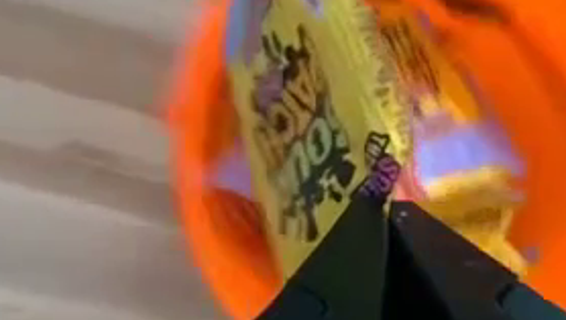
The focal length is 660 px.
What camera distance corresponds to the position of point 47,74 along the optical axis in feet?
0.95

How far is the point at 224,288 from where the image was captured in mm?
195

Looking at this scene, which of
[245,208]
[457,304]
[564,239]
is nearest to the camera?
[457,304]

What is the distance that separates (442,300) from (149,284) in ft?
0.81

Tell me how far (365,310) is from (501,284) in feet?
0.06

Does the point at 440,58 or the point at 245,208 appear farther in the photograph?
the point at 440,58

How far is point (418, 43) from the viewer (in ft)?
0.76

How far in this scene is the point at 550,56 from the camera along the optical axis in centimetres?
21.5

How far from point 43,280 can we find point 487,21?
21.2 centimetres

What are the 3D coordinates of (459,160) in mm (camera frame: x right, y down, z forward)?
(60, 0, 221)

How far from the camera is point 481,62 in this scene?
231 mm

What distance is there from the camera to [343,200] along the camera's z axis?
118 millimetres

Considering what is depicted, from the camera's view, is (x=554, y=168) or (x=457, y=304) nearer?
(x=457, y=304)

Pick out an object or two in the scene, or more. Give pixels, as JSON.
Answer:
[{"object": "yellow candy packet", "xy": [312, 100]}]

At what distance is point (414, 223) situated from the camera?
0.09 m

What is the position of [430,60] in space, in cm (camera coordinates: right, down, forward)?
(5.3, -3.6, 23.0)

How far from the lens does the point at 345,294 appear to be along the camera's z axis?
0.07 metres
